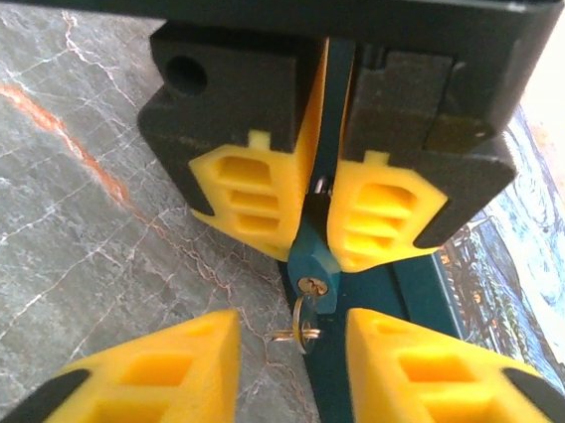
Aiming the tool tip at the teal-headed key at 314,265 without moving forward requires 0.2 inches right and 0.5 inches up.
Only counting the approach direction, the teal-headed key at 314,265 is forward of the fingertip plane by 0.3 inches.
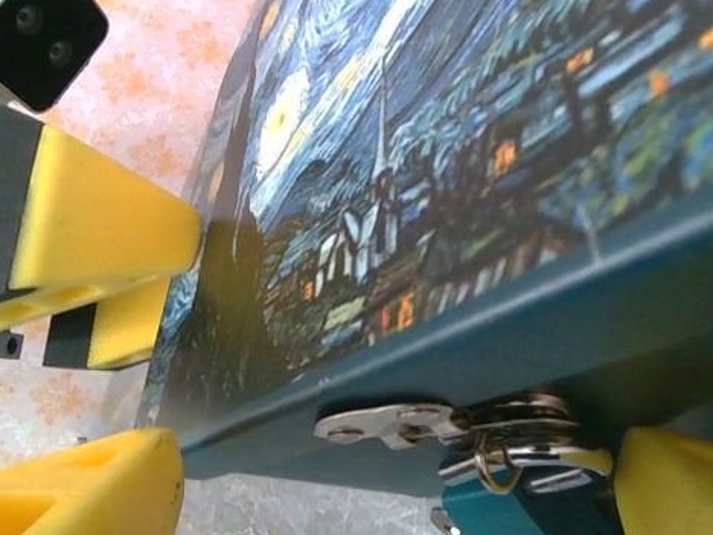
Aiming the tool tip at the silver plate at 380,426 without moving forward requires 0.1 inches left and 0.7 inches up.
